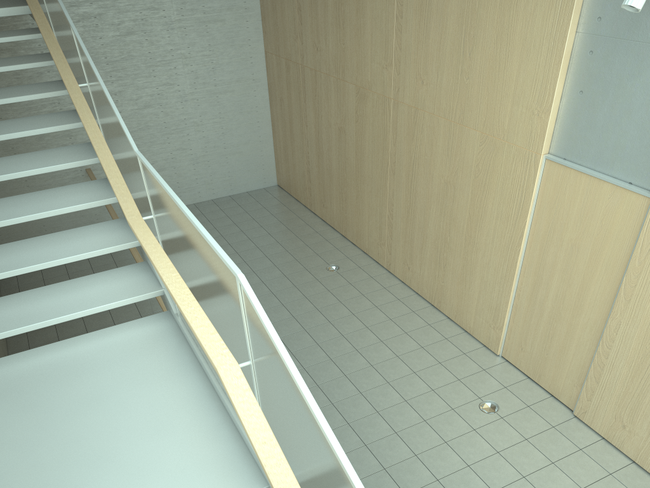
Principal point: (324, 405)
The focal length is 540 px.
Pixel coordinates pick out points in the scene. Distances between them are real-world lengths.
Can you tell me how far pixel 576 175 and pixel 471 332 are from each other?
2.10 m

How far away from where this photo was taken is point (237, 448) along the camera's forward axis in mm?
2720

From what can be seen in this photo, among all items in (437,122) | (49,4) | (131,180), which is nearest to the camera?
(131,180)

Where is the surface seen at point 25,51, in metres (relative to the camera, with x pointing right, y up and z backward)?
(-3.92, 4.62, -7.04)

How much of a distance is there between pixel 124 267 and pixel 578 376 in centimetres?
393

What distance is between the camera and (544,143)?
4324 millimetres

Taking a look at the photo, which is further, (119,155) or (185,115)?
(185,115)

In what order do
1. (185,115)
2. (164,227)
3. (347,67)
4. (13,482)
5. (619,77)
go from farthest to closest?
(185,115) > (347,67) > (619,77) > (164,227) > (13,482)

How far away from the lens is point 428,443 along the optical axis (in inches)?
191

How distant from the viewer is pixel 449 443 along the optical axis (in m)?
4.84

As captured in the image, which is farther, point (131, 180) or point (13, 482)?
point (131, 180)

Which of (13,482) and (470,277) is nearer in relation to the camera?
(13,482)

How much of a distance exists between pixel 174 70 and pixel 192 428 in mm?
7327

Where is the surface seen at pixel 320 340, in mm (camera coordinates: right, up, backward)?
(-47, 730, -6089)

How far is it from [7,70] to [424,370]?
477 cm

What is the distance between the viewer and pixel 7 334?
3347mm

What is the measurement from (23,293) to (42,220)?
18.2ft

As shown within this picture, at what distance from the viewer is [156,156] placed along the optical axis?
335 inches

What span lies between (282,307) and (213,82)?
424 centimetres

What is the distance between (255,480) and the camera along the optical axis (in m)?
2.56

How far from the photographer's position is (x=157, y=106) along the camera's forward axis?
8.10 m

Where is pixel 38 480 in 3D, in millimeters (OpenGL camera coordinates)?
(-1388, -360, -2612)

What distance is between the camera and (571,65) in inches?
156
